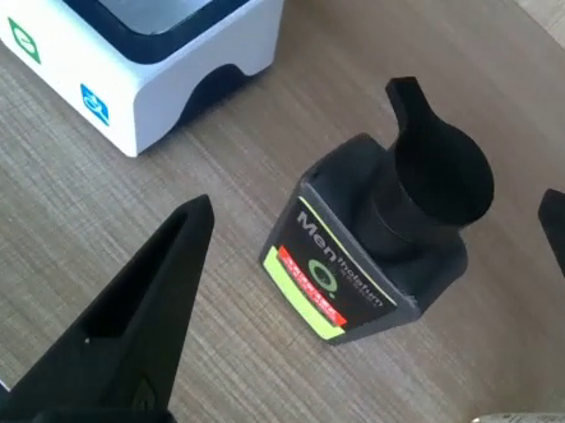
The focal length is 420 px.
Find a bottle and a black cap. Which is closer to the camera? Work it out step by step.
Bottle: pixel (392, 274), depth ≈ 13.5 cm
Black cap: pixel (429, 198), depth ≈ 10.8 cm
Depths: 10.8 < 13.5
Closer to the camera: black cap
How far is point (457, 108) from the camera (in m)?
0.298
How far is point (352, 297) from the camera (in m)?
0.159
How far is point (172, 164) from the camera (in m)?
0.219
